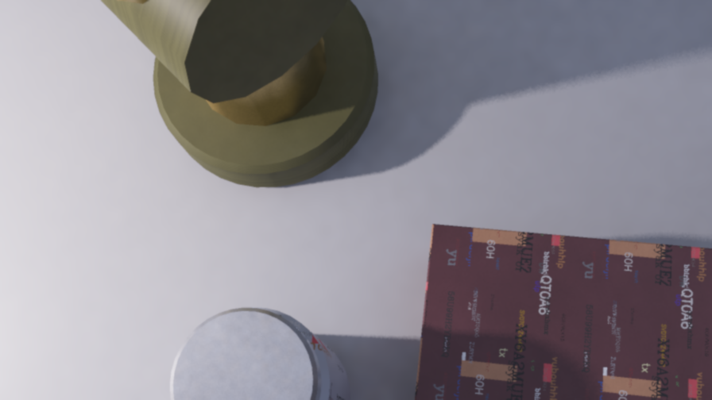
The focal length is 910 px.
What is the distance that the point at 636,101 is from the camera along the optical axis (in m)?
0.54

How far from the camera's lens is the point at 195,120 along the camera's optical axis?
1.728 ft

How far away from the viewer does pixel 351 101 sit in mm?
520

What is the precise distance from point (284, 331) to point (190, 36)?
5.49 inches

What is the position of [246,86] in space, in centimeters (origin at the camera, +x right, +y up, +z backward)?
(-5.0, 5.2, -41.4)

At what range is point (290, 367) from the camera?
0.41m

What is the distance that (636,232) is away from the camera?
51.7cm

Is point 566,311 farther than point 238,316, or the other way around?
point 566,311

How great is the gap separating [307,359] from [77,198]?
226 mm

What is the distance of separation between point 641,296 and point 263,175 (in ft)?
0.71

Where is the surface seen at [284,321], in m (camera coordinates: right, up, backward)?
(-0.033, -0.055, -0.412)

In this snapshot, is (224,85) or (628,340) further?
(628,340)

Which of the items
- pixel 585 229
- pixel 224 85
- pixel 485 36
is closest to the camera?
pixel 224 85

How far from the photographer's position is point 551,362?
445mm

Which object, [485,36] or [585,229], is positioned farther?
[485,36]

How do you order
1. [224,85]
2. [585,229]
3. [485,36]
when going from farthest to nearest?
[485,36] → [585,229] → [224,85]

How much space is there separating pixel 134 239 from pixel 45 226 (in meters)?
0.06

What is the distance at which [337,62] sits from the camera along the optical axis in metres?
0.53

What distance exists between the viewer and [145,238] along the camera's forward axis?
54.7 centimetres

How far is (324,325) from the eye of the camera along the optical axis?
52.2cm

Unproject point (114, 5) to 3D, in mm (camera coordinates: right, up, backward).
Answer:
(-102, 82, -385)

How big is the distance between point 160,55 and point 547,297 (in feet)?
0.72

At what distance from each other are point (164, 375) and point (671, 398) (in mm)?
275
